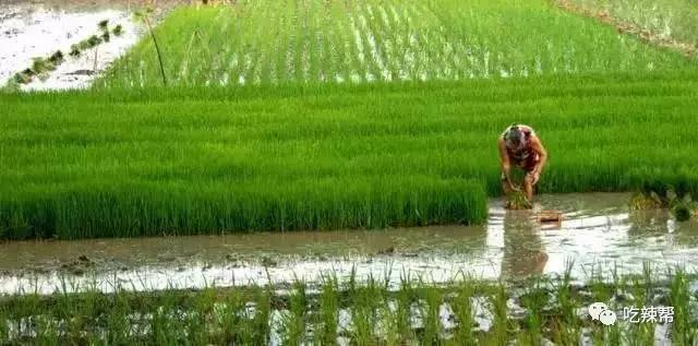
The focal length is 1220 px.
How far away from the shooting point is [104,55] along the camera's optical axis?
1510 centimetres

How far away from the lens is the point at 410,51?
14.0 m

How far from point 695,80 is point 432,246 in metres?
5.28

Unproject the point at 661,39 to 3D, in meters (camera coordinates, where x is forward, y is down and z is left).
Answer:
(14.52, -1.58, -3.72)

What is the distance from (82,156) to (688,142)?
12.9ft

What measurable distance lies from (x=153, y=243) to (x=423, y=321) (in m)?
2.33

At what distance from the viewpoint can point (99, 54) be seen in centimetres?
1523

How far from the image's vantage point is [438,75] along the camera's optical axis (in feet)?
39.8

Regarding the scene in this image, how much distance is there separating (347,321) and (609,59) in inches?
339

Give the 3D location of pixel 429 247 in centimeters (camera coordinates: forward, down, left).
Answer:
(607, 37, -40)

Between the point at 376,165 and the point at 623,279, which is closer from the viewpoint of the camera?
the point at 623,279

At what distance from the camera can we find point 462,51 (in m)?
13.7

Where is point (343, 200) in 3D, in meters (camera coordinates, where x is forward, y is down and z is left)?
(6.57, 0.15, 0.03)

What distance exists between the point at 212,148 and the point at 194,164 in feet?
1.65

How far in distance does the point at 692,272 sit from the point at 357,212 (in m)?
1.92

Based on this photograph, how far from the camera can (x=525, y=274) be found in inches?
214

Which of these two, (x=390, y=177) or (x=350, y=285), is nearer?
(x=350, y=285)

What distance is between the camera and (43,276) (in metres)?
5.72

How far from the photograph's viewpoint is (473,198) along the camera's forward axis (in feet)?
21.5

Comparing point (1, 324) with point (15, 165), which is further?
point (15, 165)

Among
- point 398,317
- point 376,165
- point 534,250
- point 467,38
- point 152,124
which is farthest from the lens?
point 467,38

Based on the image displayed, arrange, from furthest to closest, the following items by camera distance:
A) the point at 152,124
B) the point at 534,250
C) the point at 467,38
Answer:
the point at 467,38, the point at 152,124, the point at 534,250

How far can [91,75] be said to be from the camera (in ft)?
43.3
